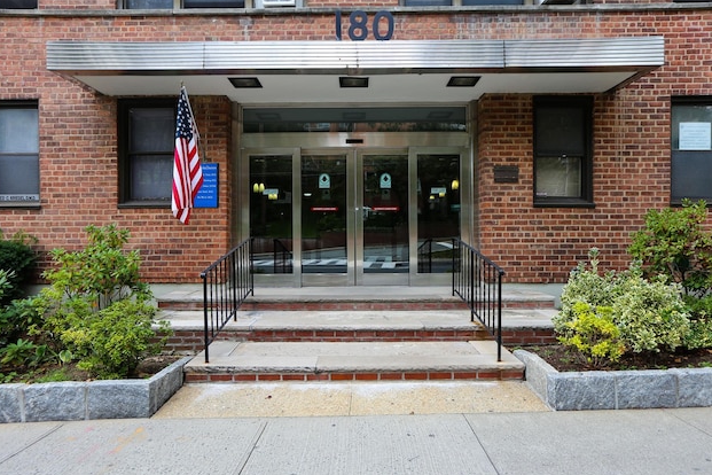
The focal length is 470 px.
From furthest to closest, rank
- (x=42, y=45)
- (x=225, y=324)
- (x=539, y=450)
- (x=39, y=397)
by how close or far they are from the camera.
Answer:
(x=42, y=45) → (x=225, y=324) → (x=39, y=397) → (x=539, y=450)

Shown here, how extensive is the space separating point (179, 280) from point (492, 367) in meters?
5.08

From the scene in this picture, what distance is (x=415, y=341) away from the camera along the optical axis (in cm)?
577

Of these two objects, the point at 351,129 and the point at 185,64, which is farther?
the point at 351,129

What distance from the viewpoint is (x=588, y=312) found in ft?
15.2

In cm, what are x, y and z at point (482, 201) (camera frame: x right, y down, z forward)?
(204, -58, 754)

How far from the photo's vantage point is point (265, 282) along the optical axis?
8.09 m

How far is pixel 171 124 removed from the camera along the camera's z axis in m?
7.73

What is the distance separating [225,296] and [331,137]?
127 inches

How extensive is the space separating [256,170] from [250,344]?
348 centimetres

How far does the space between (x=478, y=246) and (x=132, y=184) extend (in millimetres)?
5824

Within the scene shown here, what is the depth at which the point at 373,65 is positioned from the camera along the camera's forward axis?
241 inches

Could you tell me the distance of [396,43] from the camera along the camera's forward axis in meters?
6.08

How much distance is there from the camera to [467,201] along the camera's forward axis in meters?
8.02

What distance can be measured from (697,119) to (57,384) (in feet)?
30.8

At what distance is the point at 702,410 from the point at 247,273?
19.5ft

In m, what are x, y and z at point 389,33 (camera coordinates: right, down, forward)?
(0.47, -2.85, 6.55)

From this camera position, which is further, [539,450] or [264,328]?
[264,328]

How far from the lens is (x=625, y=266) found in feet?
24.2

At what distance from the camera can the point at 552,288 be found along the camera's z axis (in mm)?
7379

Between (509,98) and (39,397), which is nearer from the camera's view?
(39,397)

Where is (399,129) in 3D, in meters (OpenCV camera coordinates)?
(0.75, -1.87, 8.05)

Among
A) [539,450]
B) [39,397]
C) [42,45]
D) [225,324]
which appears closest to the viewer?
[539,450]
